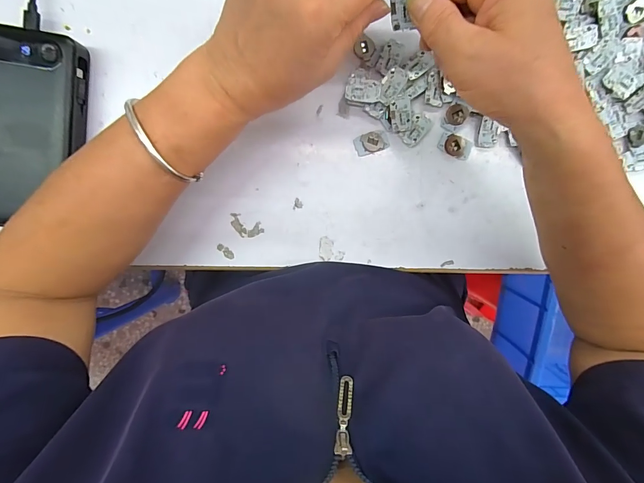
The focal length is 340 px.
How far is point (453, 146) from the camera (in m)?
0.310
